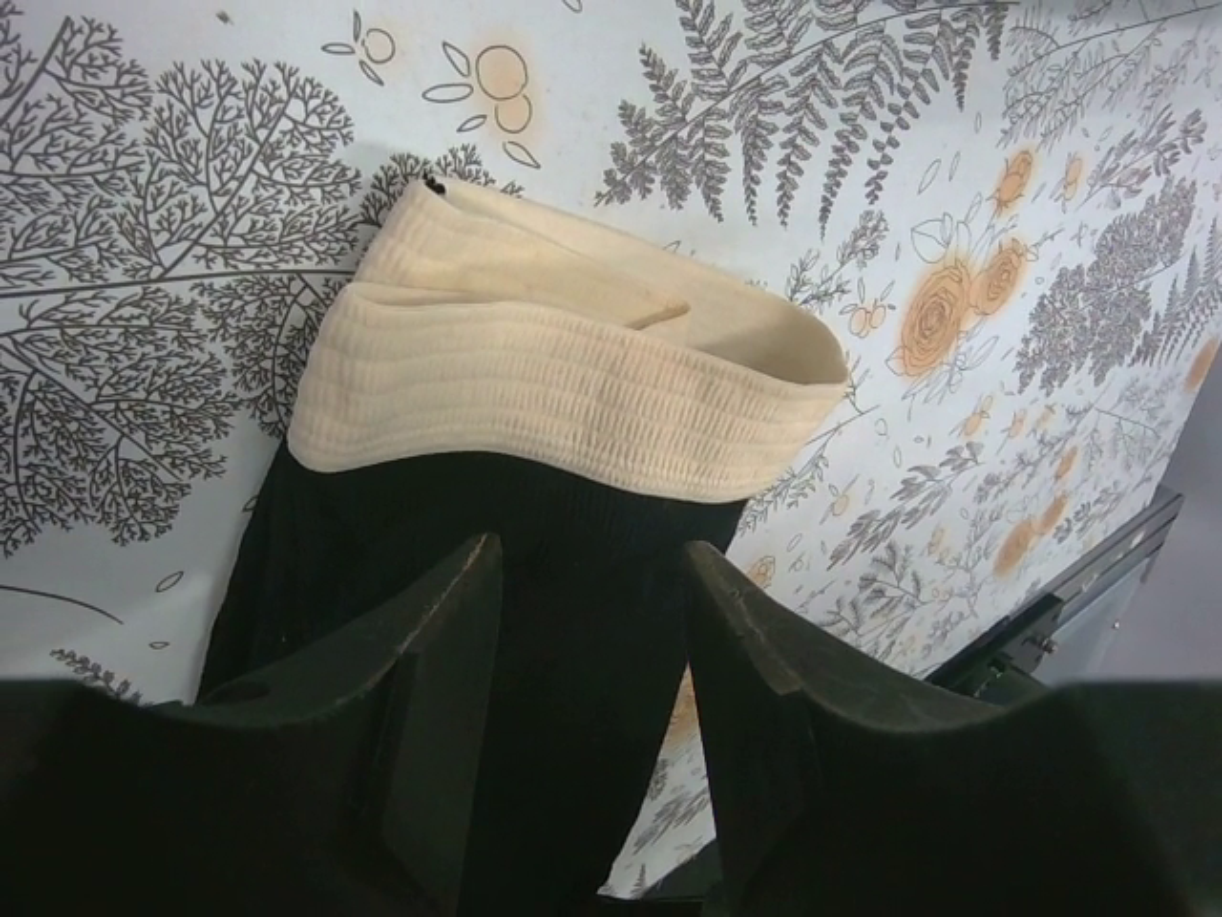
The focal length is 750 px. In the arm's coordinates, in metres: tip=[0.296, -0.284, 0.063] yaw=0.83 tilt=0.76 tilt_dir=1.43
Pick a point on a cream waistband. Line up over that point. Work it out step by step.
Cream waistband: pixel (510, 325)
Where the gripper would land: (502, 491)
Error right in the picture ≈ 0.000 m
Error up in the picture ≈ 0.040 m
Picture right, in the arm's axes = (cos(yaw), sin(yaw)) = (cos(0.83), sin(0.83)) = (0.675, 0.738)
Picture up, in the arm's axes = (-sin(yaw), cos(yaw)) = (-0.738, 0.675)
Move = error right * picture right + error up * picture up = 0.000 * (0.675, 0.738) + 0.040 * (-0.738, 0.675) = (-0.030, 0.027) m
Goal = tip + move = (0.296, -0.284) + (-0.030, 0.027) = (0.266, -0.257) m
Length of the move = sqrt((-0.030)^2 + 0.027^2) = 0.040 m
Lined up before moving (within 0.02 m)? 0.040 >= 0.02, so no
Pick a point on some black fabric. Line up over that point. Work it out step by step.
Black fabric: pixel (592, 654)
Where the gripper would land: (502, 491)
Error right in the picture ≈ 0.025 m
Error up in the picture ≈ -0.061 m
Picture right, in the arm's axes = (cos(yaw), sin(yaw)) = (cos(0.83), sin(0.83)) = (0.675, 0.738)
Picture up, in the arm's axes = (-sin(yaw), cos(yaw)) = (-0.738, 0.675)
Move = error right * picture right + error up * picture up = 0.025 * (0.675, 0.738) + (-0.061) * (-0.738, 0.675) = (0.062, -0.023) m
Goal = tip + move = (0.296, -0.284) + (0.062, -0.023) = (0.358, -0.307) m
Length of the move = sqrt(0.062^2 + (-0.023)^2) = 0.066 m
Lined up before moving (within 0.02 m)? 0.066 >= 0.02, so no
